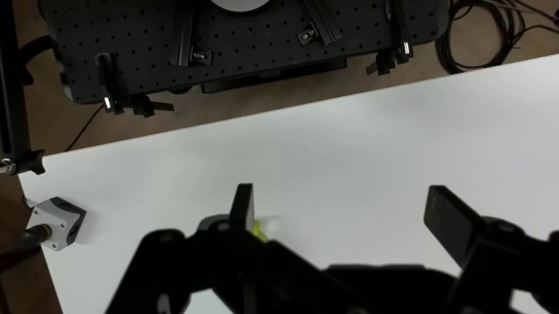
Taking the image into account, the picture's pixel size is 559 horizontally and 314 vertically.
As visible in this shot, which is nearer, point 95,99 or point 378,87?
point 95,99

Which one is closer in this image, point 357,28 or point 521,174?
point 357,28

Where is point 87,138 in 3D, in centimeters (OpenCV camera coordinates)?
(-87.1, -8.8, 144.1)

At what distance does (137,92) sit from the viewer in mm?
574

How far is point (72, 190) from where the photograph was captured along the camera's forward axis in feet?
2.20

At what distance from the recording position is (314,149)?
0.64m

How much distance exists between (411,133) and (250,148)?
317 mm

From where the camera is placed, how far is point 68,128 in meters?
1.47

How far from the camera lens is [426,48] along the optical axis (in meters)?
1.32

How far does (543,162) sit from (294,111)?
496 mm

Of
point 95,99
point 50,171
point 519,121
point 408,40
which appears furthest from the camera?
point 50,171

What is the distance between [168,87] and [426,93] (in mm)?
481

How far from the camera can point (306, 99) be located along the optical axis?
1.36 meters

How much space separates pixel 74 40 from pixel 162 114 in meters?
0.85

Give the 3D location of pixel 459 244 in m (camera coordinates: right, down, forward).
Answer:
(0.073, 0.035, 0.131)

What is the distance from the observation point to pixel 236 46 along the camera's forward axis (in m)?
0.56

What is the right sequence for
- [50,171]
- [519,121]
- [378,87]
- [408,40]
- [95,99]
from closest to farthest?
[408,40], [95,99], [519,121], [50,171], [378,87]

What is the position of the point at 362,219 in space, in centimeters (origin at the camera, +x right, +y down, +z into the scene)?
(16.5, 12.5, 65.8)

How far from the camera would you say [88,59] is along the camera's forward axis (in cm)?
56.8

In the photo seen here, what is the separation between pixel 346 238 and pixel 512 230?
573 millimetres

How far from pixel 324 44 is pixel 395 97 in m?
0.18

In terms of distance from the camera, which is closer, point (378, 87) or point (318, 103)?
point (318, 103)

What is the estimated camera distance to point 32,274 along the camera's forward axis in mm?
1610
